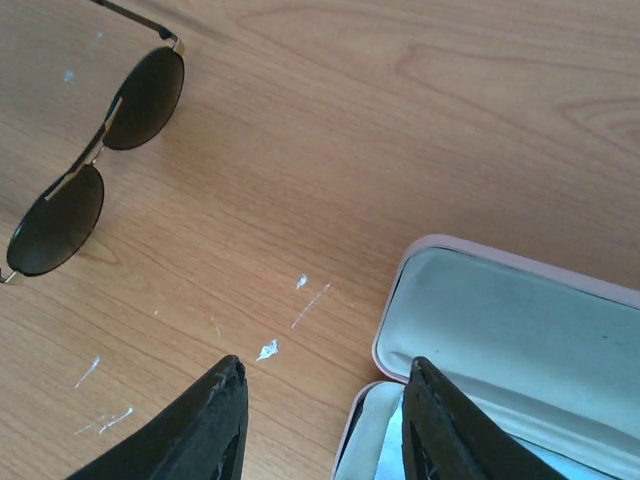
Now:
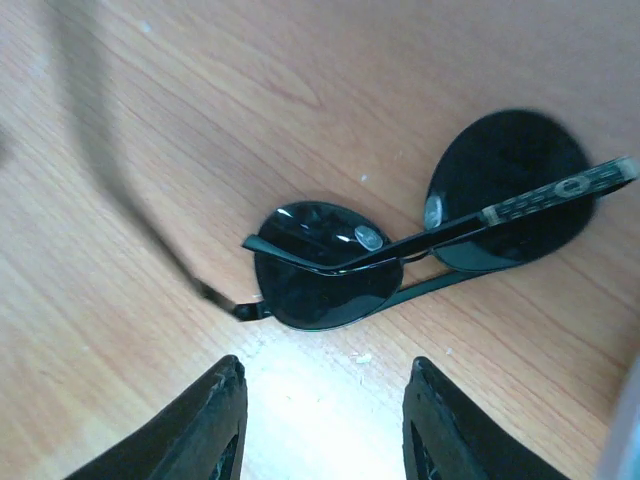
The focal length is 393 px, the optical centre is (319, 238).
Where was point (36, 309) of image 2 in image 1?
out of view
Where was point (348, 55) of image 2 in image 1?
[134, 221]
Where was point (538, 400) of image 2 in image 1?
[307, 460]
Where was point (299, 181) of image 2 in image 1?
[106, 324]
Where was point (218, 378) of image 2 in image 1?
on the gripper
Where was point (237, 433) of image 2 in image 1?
on the gripper
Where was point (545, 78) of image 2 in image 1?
[268, 221]
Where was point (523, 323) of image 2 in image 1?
[286, 400]
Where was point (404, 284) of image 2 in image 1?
hidden
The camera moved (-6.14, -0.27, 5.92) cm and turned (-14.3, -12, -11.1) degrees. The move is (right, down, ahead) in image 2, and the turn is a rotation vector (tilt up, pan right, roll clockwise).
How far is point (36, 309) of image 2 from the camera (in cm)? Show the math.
Match in image 1: out of view, so can't triangulate
Depth ~ 21.7 cm
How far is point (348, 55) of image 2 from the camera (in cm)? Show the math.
Match in image 1: (134, 221)
Lens distortion: small
Corrected for the turn = (134, 221) rotated by (14.3, 12, 11.1) degrees = (236, 97)
Parallax in x = 236 - 348 = -112 px
Pixels from centre = 236 - 319 = -83 px
Depth = (focal length * move right - pixels from centre * move ahead) / parallax = (393 * (-6.14) - (-83) * 5.92) / (-112) = (-2413.02 - (-491.36)) / (-112) = -1921.66 / (-112) = 17.2 cm
